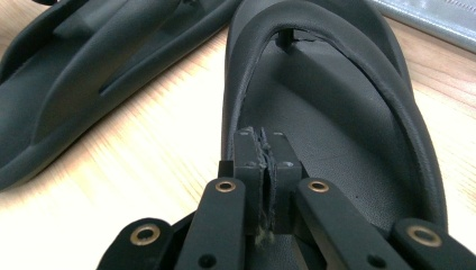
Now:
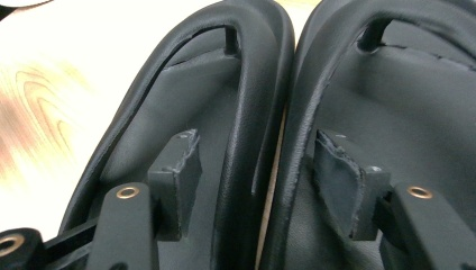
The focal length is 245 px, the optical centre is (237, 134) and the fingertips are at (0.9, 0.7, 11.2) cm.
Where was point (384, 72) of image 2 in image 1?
[300, 64]
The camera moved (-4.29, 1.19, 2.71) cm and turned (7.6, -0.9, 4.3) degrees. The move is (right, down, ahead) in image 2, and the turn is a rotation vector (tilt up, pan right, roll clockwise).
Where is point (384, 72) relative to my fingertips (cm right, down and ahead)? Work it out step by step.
In image 1: (300, 64)
Lens distortion: small
Without the rotation = (300, 64) rotated by (-7.6, 0.9, -4.3) degrees = (298, 93)
Parallax in x = 298 - 384 = -86 px
Pixels from centre = 298 - 237 = 61 px
Depth = (focal length * move right - pixels from centre * move ahead) / parallax = (245 * (-4.29) - 61 * 2.71) / (-86) = (-1051.05 - 165.31) / (-86) = -1216.36 / (-86) = 14.1 cm
Right of the camera = (x - centre x) * depth / focal length = (384 - 237) * 14.1 / 245 = 8.5 cm
Down from the camera = (y - centre y) * depth / focal length = (72 - 134) * 14.1 / 245 = -3.6 cm
Offset = (right, down, depth) - fingertips = (8.5, -3.6, 14.1) - (0.9, 0.7, 11.2) = (7.6, -4.3, 2.9) cm
If I closed now, would that point be between the fingertips? no
